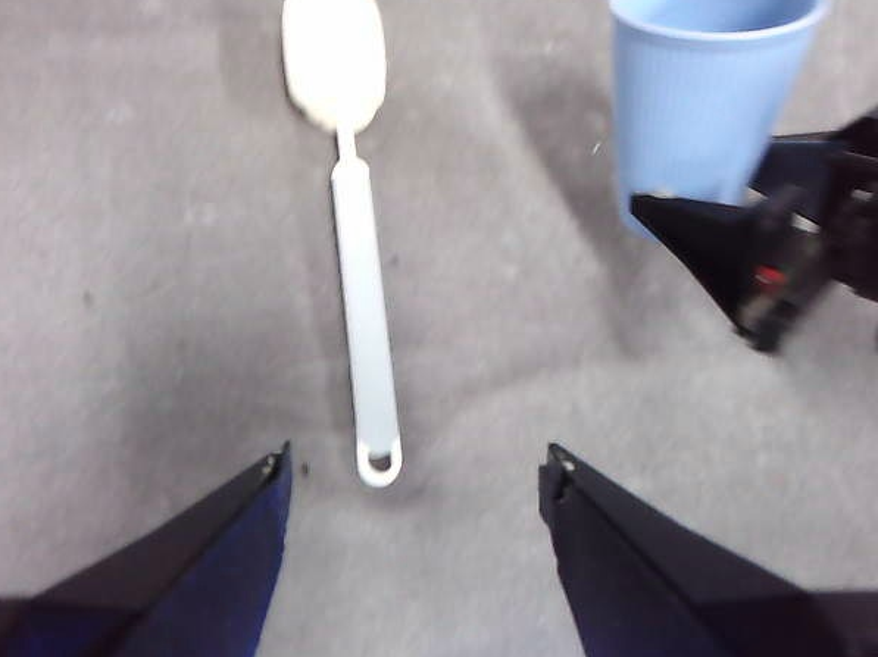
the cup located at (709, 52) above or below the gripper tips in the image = above
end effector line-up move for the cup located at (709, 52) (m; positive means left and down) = (-0.11, -0.08)
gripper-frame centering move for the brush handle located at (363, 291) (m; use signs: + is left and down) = (0.03, 0.02)
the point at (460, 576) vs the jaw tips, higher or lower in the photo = lower
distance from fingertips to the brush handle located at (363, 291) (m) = 0.19
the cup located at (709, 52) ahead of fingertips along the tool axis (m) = 0.17
